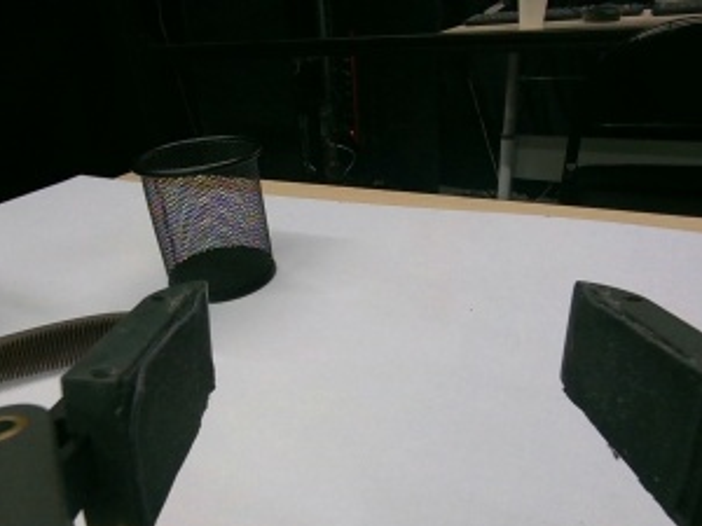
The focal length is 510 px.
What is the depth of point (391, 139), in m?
2.046
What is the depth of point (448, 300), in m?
0.340
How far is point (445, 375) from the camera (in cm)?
27.5
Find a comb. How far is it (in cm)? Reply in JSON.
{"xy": [43, 349], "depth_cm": 31.8}
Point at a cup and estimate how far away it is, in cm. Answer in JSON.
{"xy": [197, 171], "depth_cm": 31.4}
